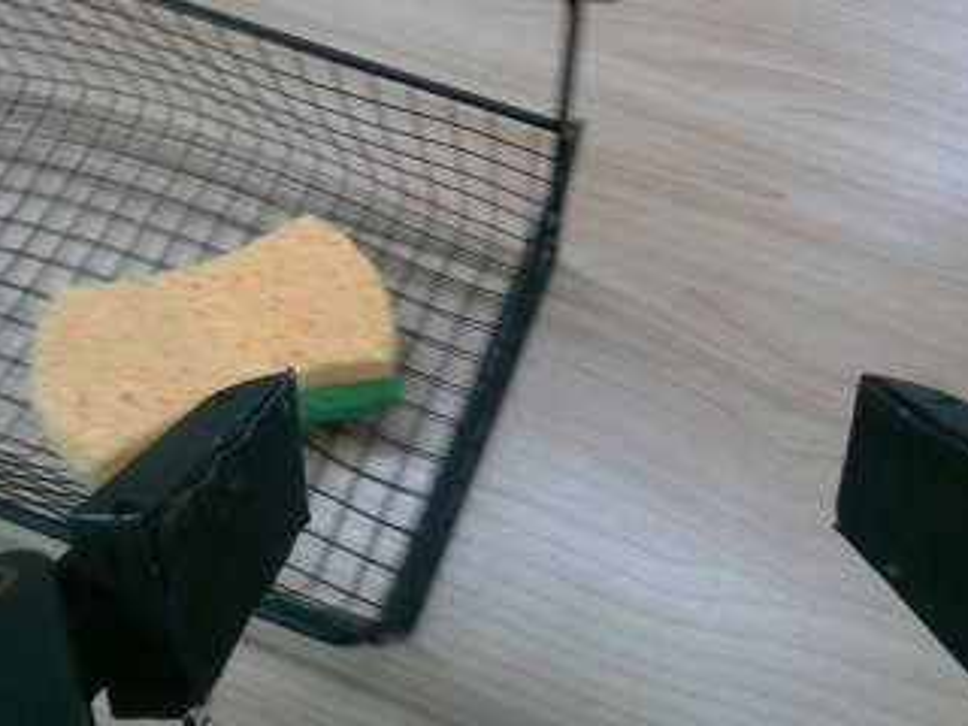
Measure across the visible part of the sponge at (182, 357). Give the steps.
True size: about 10.0 cm
Opposite edges: (33, 400), (387, 299)
Size in pixels = sqrt((387 - 33)^2 + (400 - 299)^2) = 368 px
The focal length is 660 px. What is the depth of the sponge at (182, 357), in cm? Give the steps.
Distance = focal length * true size / size in pixels = 660 * 10.0 / 368 = 17.9 cm
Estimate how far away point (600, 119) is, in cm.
28.0
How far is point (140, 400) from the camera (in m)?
0.18
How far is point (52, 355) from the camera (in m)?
0.18
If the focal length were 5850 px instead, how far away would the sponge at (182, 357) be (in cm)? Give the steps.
Distance = focal length * true size / size in pixels = 5850 * 10.0 / 368 = 159.0 cm
